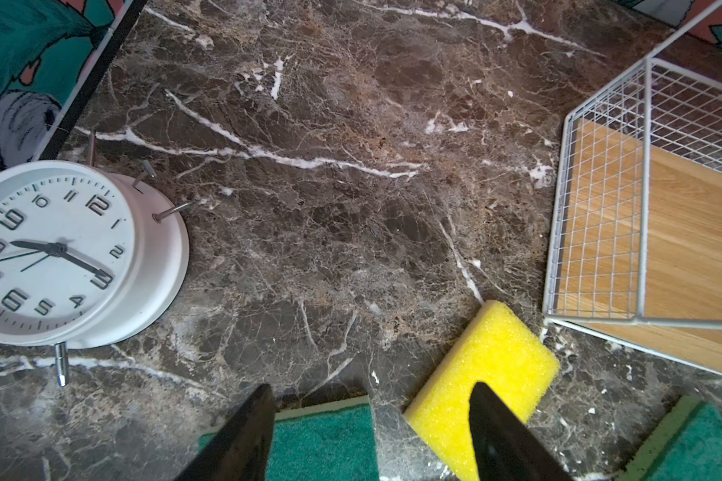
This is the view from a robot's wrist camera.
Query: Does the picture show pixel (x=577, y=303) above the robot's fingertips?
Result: yes
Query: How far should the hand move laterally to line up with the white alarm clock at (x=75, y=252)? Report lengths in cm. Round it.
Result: left 18
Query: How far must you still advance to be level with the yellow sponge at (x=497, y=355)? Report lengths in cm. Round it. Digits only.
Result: 10
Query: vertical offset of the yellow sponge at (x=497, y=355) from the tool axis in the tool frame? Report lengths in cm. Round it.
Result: down 10
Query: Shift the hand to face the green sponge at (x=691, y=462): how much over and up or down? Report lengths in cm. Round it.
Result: right 26; down 17
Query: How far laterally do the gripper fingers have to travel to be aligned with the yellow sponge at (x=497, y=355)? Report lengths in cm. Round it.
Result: right 10
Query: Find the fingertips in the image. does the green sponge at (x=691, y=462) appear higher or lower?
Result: lower
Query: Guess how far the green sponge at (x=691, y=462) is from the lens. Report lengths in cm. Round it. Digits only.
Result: 23
